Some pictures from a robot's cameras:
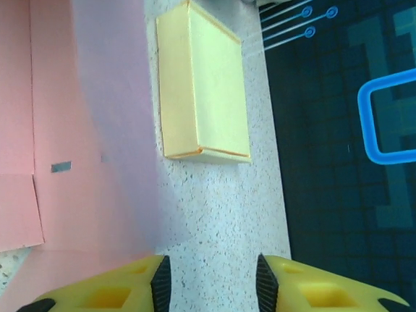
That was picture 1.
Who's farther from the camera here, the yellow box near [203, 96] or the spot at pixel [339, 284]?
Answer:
The yellow box near [203, 96].
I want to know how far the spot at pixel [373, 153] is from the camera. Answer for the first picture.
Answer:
About 43.4 cm.
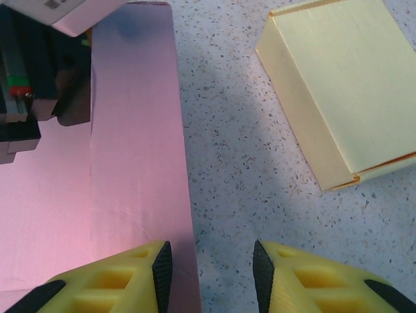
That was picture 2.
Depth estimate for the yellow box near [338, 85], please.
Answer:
About 19.1 cm.
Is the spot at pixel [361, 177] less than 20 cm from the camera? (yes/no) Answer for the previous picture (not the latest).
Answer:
No.
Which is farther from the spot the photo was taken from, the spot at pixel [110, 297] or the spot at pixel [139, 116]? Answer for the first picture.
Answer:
The spot at pixel [139, 116].
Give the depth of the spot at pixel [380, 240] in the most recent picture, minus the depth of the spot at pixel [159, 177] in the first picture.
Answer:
-6.7 cm.
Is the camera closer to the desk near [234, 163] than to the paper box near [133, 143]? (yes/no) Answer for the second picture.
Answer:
No.
